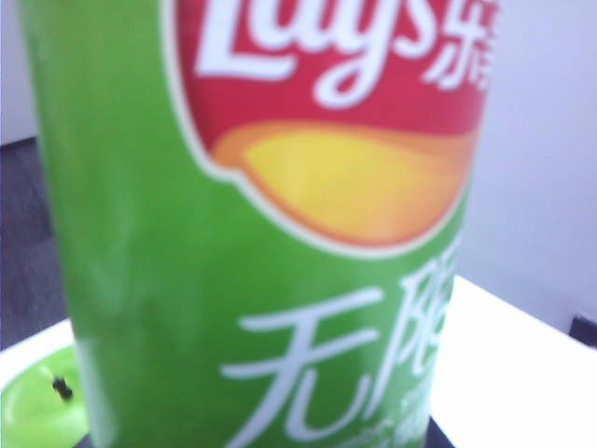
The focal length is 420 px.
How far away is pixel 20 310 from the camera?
1231 millimetres

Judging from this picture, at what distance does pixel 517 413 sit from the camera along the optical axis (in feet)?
0.729

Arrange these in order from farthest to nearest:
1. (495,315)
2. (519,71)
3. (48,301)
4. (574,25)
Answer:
(48,301), (519,71), (574,25), (495,315)

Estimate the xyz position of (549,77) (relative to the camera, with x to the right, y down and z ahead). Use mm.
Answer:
(309, -182, 535)

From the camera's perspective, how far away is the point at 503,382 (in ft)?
0.788

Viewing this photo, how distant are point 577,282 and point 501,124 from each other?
0.835 feet

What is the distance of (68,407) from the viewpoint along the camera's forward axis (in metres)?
0.168

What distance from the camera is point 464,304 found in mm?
297

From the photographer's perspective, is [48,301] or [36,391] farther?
[48,301]

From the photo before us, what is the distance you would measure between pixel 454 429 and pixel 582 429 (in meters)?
0.062

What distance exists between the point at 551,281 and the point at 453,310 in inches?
17.82

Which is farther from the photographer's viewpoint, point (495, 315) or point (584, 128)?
point (584, 128)

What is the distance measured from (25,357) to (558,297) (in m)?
0.684

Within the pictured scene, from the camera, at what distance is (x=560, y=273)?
63.6cm

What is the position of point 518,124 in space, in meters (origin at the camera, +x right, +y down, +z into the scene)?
(0.297, -0.136, 0.590)

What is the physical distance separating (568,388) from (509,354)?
3.4 cm

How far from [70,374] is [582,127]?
59.5cm

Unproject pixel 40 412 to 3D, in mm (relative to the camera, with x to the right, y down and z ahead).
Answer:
(-104, 75, 168)

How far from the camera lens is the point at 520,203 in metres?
0.637

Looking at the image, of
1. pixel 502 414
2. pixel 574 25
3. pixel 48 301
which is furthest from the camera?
pixel 48 301

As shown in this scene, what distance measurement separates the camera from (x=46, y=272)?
1.397 metres

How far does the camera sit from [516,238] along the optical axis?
2.193 ft
